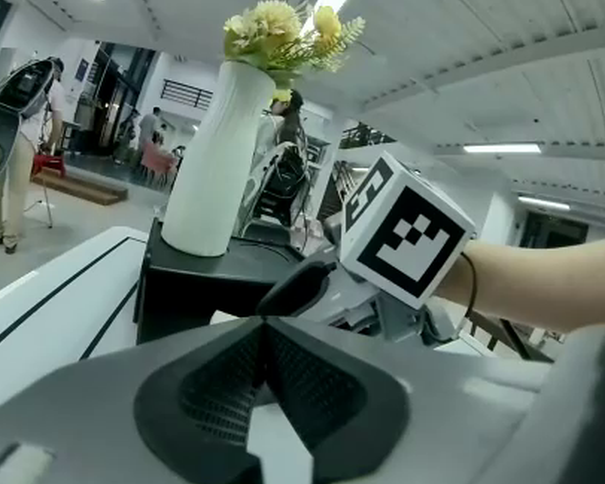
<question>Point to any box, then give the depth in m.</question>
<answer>(195, 288), 0.22 meters</answer>
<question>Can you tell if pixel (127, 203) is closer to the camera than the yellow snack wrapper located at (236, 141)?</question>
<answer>There isn't a yellow snack wrapper in this view.</answer>
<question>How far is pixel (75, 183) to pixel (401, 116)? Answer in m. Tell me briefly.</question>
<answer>Around 5.43 meters, point to point.</answer>
